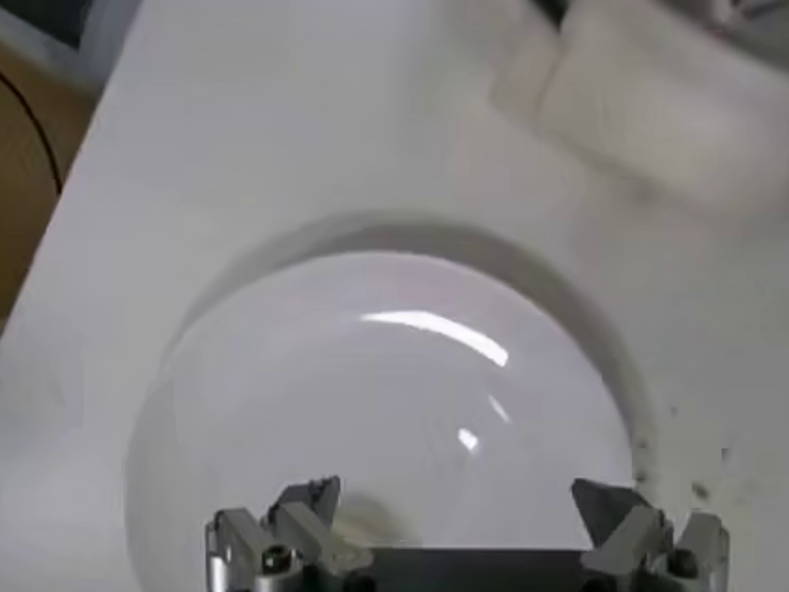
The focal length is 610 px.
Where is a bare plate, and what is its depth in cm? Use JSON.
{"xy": [386, 393], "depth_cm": 38.3}
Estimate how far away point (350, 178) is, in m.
0.37
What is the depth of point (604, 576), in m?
0.15
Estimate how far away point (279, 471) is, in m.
0.39
